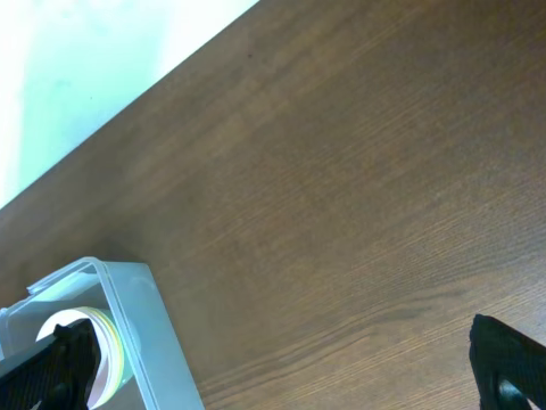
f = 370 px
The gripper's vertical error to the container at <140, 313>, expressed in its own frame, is 21.8 cm down.
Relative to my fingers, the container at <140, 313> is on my left.
